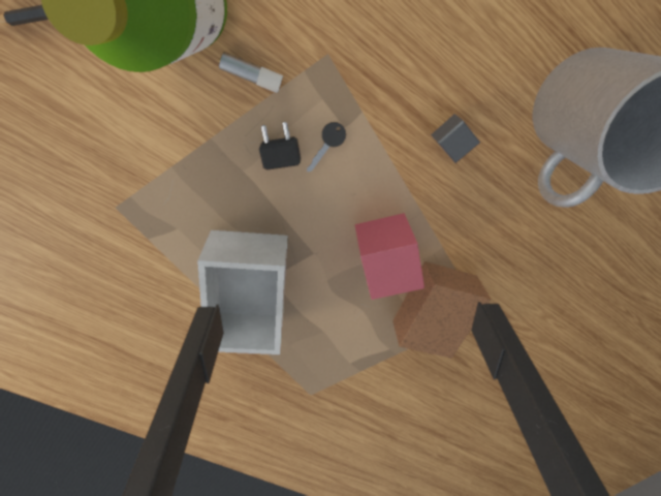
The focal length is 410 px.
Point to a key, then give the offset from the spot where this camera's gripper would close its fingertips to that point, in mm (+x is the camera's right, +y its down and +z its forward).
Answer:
(329, 141), offset (-8, -126, 204)

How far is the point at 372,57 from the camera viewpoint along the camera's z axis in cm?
34.0

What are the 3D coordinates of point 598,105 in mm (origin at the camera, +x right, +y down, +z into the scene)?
(188, -100, 286)

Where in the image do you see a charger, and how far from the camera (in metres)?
(279, 150), 0.358 metres

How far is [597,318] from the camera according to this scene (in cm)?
50.3

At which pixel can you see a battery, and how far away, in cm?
(250,71), 32.9 cm

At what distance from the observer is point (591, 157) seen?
29.8cm

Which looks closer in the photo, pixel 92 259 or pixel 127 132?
pixel 127 132

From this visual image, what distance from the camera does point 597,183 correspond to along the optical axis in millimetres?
314

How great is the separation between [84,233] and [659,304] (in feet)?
2.160

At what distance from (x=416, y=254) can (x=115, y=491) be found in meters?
2.086

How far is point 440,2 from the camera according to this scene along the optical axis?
32.2cm

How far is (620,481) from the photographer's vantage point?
2.295 feet

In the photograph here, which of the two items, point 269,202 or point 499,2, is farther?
point 269,202

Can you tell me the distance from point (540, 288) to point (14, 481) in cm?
225.5

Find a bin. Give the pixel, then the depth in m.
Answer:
(245, 288), 0.454 m

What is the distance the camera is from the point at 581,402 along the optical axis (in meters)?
0.586

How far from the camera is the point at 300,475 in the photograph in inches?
25.72

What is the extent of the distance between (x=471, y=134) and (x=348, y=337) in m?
0.275

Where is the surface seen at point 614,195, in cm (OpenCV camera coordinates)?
(28.9, -5.3, 41.6)

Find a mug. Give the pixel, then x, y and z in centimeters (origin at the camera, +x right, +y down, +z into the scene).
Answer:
(588, 114), at (18.6, -9.6, 29.5)

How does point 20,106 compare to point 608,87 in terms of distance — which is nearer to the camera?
point 608,87

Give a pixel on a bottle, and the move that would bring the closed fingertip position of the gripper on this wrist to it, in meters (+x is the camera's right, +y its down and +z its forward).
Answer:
(139, 29), offset (-0.101, -0.136, 0.032)
